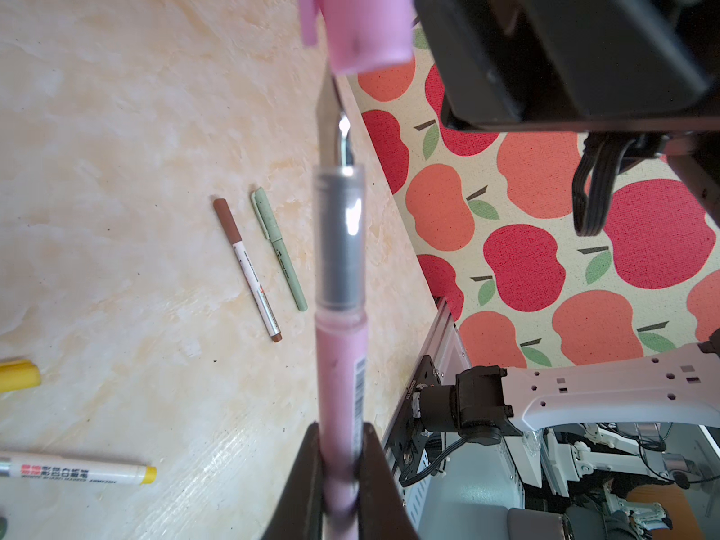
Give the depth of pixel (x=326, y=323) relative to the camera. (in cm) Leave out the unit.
6.3

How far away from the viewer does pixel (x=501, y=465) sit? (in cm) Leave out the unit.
79.0

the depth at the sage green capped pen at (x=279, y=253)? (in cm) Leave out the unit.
33.4

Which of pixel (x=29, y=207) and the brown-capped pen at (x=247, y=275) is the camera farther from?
brown-capped pen at (x=247, y=275)

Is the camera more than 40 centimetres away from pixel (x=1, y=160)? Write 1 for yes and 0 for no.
0

